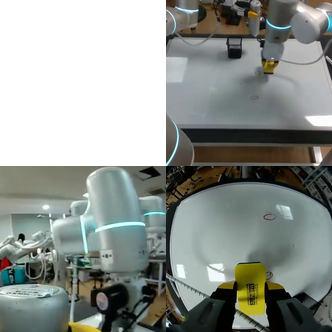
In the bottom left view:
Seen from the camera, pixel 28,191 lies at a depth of 137.3 in.
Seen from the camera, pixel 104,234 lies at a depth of 9.9 in.
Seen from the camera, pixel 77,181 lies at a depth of 133.9 in.
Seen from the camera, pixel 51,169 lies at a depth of 103.7 in.
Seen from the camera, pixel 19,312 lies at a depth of 2.5 in.
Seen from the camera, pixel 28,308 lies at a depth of 2.5 in.
